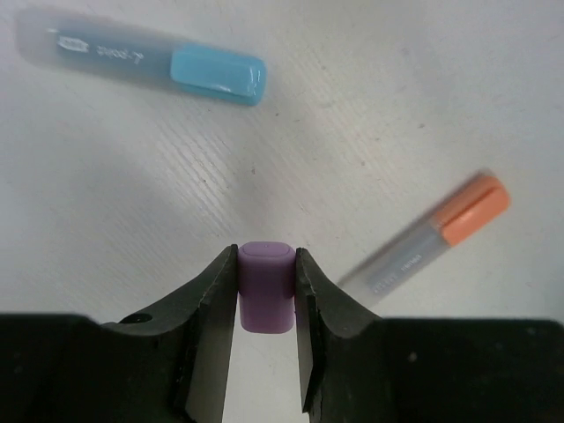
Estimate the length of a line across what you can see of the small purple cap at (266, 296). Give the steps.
Physical size ≈ 3.8 cm
Edge pixels: (266, 241), (266, 333)
Size in the image = 333 - 241 = 92 px
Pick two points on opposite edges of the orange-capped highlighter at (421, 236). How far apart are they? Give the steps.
Physical size ≈ 2.5 cm
Edge pixels: (412, 223), (436, 256)
Size in the image = sqrt((436 - 412)^2 + (256 - 223)^2) = 41 px
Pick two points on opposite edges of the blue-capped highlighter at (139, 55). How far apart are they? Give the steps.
Physical size ≈ 2.6 cm
Edge pixels: (134, 82), (146, 29)
Size in the image = sqrt((146 - 134)^2 + (82 - 29)^2) = 54 px
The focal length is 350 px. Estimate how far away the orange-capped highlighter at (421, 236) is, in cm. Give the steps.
Depth = focal length * physical size / size in the image = 350 * 2.5 / 41 = 21.3 cm
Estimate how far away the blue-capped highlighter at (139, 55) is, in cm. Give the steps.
Depth = focal length * physical size / size in the image = 350 * 2.6 / 54 = 16.9 cm
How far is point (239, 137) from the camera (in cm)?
19.2
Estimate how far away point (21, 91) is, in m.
0.178
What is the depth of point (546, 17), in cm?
17.8
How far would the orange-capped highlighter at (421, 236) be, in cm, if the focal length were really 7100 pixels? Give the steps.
Depth = focal length * physical size / size in the image = 7100 * 2.5 / 41 = 432.9 cm
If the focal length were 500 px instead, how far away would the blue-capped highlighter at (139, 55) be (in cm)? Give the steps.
Depth = focal length * physical size / size in the image = 500 * 2.6 / 54 = 24.1 cm
